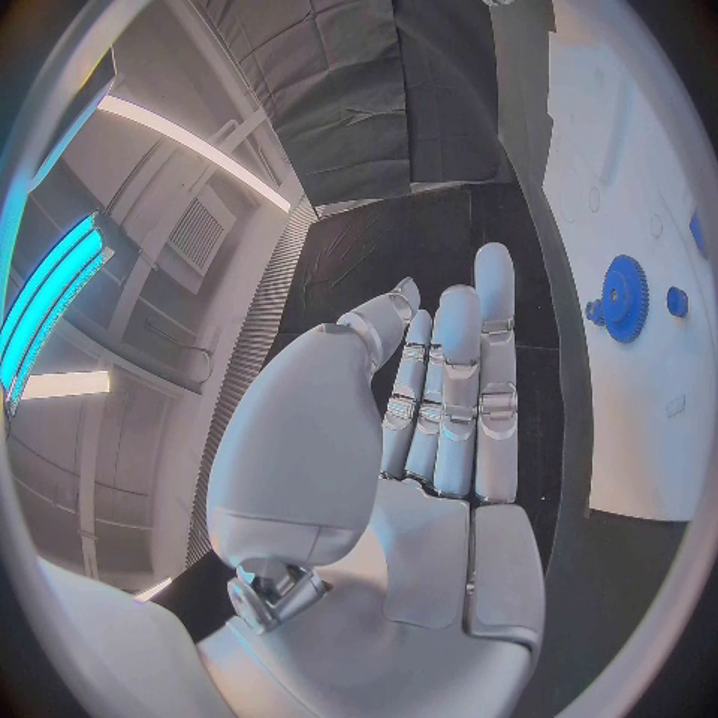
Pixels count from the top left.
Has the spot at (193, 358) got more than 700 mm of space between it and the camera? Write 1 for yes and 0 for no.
1

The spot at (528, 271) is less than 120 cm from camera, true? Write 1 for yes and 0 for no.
1

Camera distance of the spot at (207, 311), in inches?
52.0 in

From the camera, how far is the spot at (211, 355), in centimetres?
124.1 cm

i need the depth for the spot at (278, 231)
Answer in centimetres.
147.5 cm

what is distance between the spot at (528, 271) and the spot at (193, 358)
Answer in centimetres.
203.4 cm

